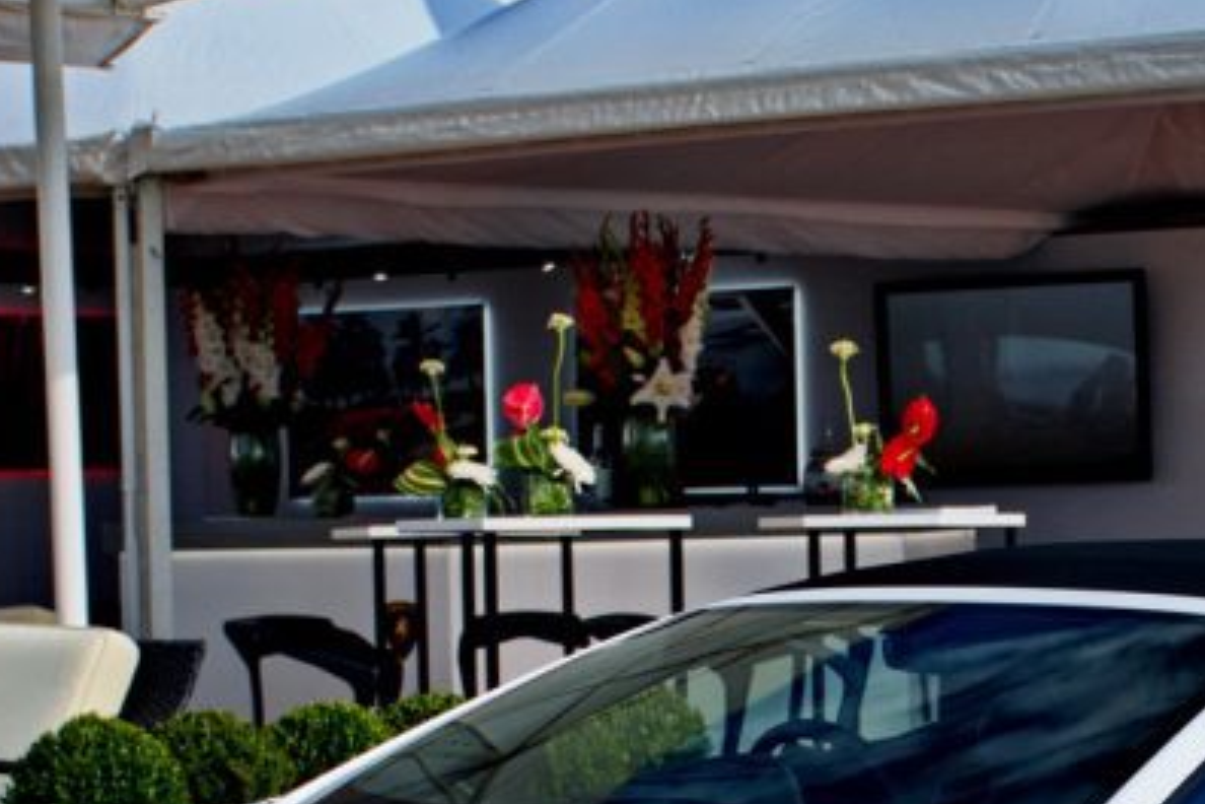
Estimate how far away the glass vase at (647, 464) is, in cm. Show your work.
Edge pixels: (646, 408), (646, 507)
True size ≈ 40.6 cm
Size in pixels = 507 - 408 = 99 px
Focal length ≈ 3610 px
Depth = focal length × true size / size in pixels = 3610 × 40.6 / 99 = 1480.5 cm
